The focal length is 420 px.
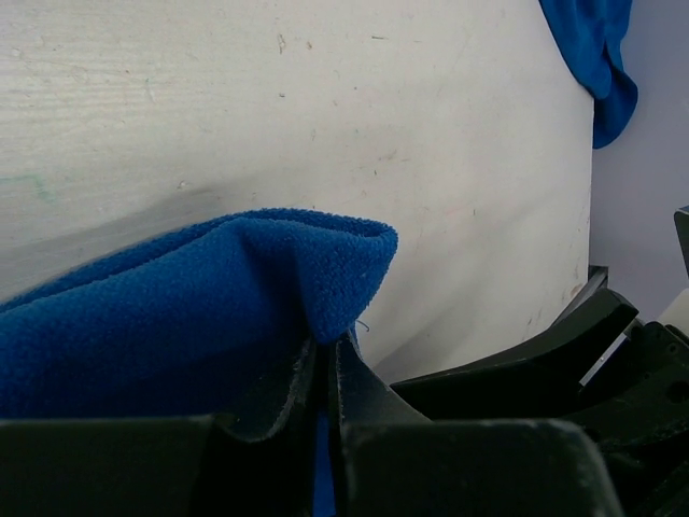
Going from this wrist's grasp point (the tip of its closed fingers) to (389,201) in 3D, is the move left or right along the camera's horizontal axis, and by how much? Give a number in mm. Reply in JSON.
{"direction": "right", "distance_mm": 29}

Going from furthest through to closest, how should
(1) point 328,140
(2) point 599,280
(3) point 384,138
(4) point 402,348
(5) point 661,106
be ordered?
(2) point 599,280
(5) point 661,106
(4) point 402,348
(3) point 384,138
(1) point 328,140

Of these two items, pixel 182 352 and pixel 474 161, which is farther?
pixel 474 161

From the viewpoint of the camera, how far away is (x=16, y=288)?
11.4 centimetres

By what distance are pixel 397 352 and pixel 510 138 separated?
0.200 metres

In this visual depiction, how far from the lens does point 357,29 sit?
7.79 inches

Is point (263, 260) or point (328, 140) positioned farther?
point (328, 140)

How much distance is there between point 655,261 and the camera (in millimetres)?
555

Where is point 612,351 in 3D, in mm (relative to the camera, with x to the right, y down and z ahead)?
(119, 41, 190)

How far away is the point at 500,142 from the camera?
0.319 m

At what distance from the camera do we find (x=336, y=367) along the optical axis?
0.102m

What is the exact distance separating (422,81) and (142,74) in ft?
0.519

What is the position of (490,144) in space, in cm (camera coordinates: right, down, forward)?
(10.2, -8.6, 30.8)

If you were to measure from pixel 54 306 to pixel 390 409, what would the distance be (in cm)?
8.4

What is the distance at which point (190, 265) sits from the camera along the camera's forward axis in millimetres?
119

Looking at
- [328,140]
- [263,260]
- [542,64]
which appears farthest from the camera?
[542,64]

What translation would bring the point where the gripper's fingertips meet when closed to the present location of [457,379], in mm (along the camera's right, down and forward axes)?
(59, 32, 53)

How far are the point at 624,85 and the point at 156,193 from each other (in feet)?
1.819

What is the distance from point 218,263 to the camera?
0.399 ft

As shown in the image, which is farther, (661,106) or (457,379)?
(661,106)

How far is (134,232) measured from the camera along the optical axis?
5.32 inches

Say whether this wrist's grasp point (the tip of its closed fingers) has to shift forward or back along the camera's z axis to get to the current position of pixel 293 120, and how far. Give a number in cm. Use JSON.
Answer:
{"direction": "forward", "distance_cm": 2.8}

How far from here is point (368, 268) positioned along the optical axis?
0.397 feet

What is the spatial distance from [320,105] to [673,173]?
0.523 metres

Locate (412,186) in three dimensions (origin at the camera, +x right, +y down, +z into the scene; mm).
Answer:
(36, -44, 244)

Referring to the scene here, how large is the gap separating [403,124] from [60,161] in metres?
0.165

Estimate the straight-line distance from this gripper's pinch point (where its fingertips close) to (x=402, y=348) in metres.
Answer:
0.116
